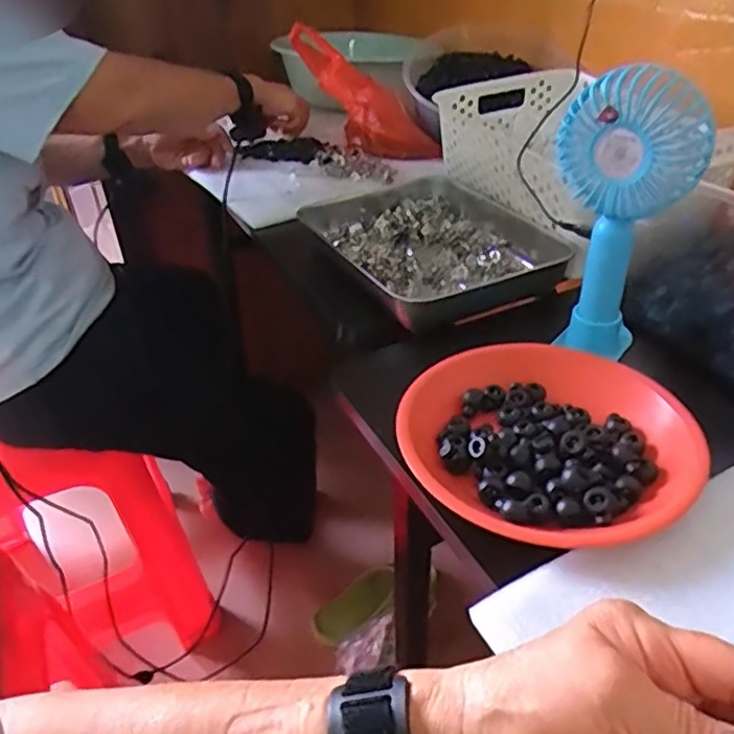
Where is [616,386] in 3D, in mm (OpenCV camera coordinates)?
(179, 14, 475)

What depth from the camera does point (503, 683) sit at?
0.27 meters

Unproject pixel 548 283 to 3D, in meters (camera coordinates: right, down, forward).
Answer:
(0.172, -0.079, 0.626)

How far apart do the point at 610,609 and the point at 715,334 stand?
0.31 metres

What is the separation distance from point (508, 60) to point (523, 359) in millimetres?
690

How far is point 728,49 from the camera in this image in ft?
2.57

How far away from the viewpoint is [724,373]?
51.5 centimetres

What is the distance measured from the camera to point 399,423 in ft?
1.48

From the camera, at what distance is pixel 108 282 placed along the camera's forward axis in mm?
918

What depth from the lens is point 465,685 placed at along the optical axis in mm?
275

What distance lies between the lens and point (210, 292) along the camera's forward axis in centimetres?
94.0

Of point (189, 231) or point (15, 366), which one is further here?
point (189, 231)

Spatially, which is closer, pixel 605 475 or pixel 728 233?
pixel 605 475

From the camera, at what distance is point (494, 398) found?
49.5cm

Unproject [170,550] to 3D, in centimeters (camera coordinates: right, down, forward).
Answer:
(-31.2, 29.2, 105.3)

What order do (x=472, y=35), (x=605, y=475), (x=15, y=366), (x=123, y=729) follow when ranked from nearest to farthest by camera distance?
(x=123, y=729) → (x=605, y=475) → (x=15, y=366) → (x=472, y=35)

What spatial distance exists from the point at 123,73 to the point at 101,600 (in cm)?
76.0

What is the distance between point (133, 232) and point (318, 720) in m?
1.03

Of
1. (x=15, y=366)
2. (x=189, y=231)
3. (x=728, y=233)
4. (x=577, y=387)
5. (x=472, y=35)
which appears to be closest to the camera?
(x=577, y=387)

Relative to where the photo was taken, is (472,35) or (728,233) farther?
(472,35)

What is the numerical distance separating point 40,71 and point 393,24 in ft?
3.06

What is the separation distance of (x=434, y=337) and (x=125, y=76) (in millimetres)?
448

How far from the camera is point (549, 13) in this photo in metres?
0.98
